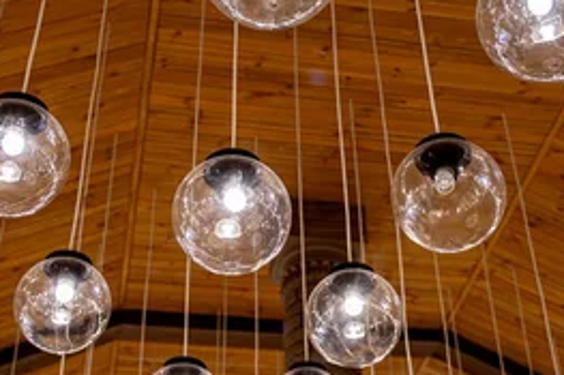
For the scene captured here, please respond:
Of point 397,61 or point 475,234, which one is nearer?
point 475,234

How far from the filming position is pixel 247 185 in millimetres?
3170

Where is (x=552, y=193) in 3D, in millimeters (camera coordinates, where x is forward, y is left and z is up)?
(7150, -1786, -41)

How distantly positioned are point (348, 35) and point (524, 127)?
4.54 feet

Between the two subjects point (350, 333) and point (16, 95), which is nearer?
point (16, 95)

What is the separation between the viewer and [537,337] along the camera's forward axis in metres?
8.49

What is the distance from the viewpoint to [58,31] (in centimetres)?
590

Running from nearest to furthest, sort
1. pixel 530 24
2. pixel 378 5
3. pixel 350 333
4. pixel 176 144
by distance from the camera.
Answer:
pixel 530 24
pixel 350 333
pixel 378 5
pixel 176 144

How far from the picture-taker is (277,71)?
6.38 meters

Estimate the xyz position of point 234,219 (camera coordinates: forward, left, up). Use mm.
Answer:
(3149, 138, -93)

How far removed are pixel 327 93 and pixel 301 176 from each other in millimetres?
879

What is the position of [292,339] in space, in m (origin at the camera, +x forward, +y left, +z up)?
(6.90, -0.07, -0.97)

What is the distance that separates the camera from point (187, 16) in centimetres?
610

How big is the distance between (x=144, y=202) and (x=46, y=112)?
434 cm

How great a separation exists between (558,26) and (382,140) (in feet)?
13.7

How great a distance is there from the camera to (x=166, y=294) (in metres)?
8.41

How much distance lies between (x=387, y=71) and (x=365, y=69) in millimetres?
127

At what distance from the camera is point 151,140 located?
698 centimetres

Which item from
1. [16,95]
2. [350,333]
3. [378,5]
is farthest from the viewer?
[378,5]

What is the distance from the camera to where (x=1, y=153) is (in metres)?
3.08

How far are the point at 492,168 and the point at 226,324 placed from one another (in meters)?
5.57

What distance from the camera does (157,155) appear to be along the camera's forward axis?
279 inches

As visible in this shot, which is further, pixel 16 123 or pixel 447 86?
pixel 447 86
